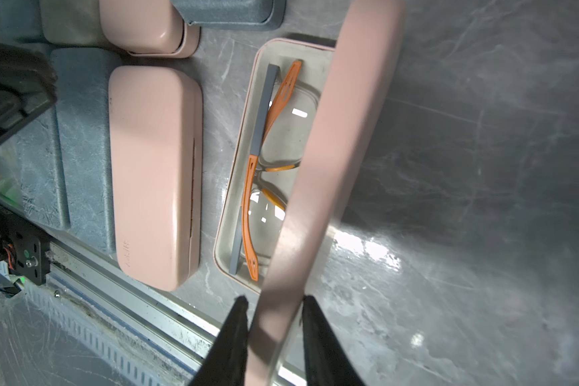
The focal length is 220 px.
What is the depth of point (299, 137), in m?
0.155
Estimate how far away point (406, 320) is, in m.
0.148
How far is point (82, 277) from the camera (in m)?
0.286
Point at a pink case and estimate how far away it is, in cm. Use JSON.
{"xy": [155, 95], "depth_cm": 15.8}
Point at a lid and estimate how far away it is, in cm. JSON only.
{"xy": [142, 22], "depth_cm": 15.2}
